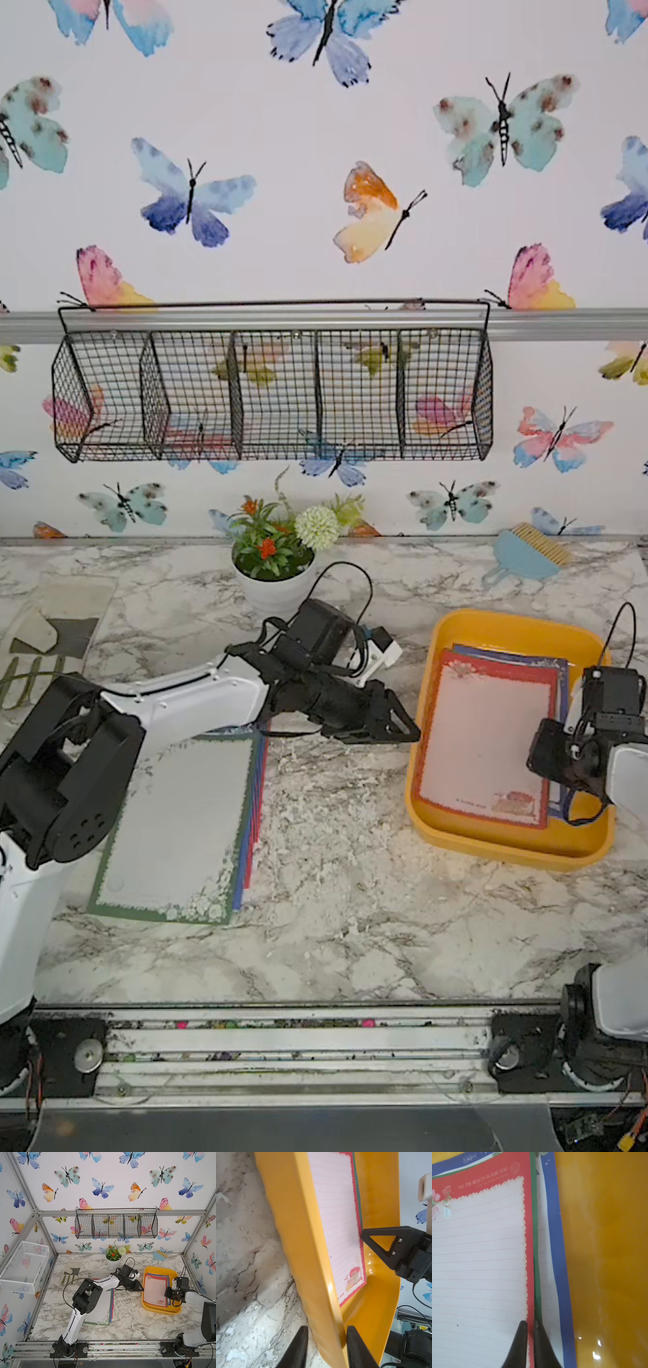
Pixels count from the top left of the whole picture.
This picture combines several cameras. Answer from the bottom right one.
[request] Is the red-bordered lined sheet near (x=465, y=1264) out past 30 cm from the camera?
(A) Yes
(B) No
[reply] (B) No
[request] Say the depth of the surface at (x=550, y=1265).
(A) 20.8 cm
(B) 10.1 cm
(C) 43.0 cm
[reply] (B) 10.1 cm
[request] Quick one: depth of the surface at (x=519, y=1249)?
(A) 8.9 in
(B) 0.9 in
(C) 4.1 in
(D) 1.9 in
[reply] (C) 4.1 in
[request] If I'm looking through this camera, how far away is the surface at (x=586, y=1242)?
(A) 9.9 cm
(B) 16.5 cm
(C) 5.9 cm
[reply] (A) 9.9 cm
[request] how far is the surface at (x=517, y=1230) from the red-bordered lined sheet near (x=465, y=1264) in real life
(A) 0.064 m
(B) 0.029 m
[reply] (A) 0.064 m
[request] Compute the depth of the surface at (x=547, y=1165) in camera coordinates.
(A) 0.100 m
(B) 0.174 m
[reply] (A) 0.100 m
